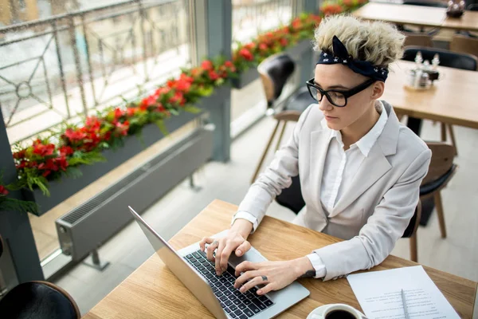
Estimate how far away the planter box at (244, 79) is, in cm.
330.9
